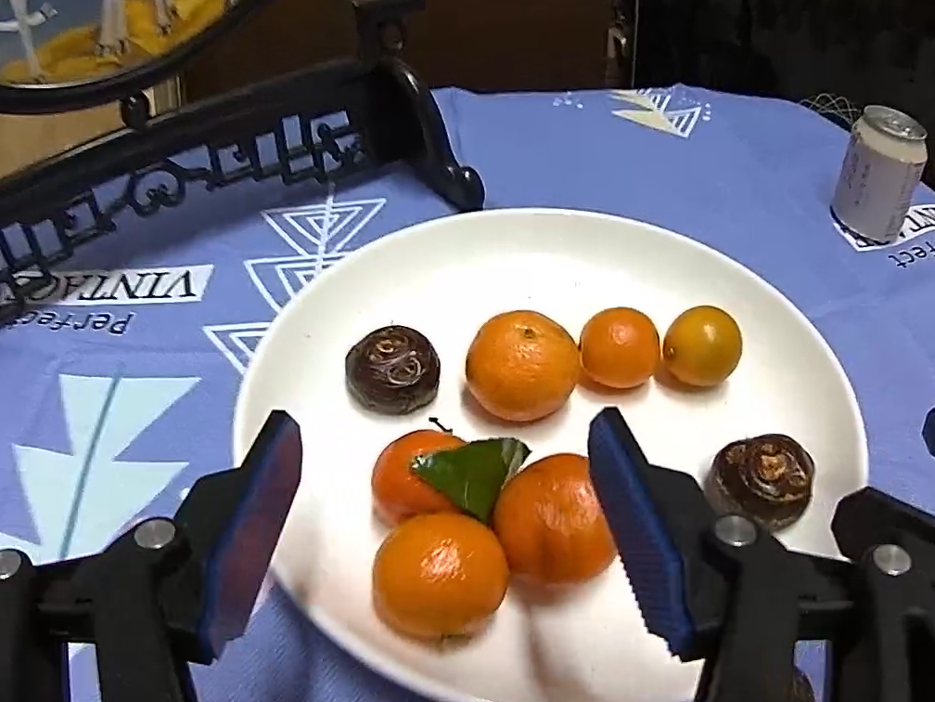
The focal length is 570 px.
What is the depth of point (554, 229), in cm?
30.8
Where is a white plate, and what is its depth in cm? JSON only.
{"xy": [577, 659], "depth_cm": 15.0}
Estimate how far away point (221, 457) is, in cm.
22.5
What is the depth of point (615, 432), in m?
0.107
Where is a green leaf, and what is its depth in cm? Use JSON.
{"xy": [474, 471], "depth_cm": 17.1}
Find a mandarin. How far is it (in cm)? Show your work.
Location: (520, 357)
Endpoints: (474, 337), (569, 396)
Apparent size = √((569 − 474)² + (396 − 337)²) = 112 px
Physical size ≈ 4.4 cm
Depth = focal length × physical size / apparent size = 570 × 4.4 / 112 = 22.4 cm
